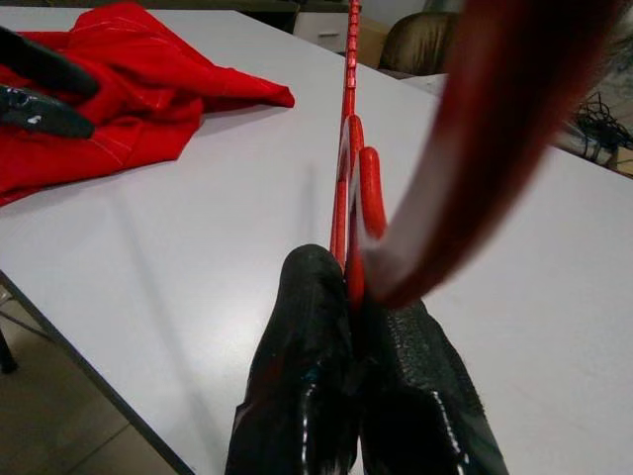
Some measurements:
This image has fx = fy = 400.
1. Let me know the depth of the surface at (196, 64). (Unit: mm) A rough figure will do. Leave out the unit.
410
2. Let me know the depth of the surface at (116, 94). (Unit: mm) A rough figure will do. Leave out the unit.
342
3. Let me know the depth of the surface at (281, 309). (Unit: mm) A rough figure will do. Leave out the unit.
71
4. Let me know the depth of the surface at (81, 182). (Unit: mm) A rough figure will do. Leave out the unit.
321
5. Let me know the depth of the surface at (574, 454). (Unit: mm) A rough figure will do. Leave out the unit.
204
6. Let me know the depth of the surface at (314, 176). (Unit: mm) A rough figure will do. Leave out the unit.
386
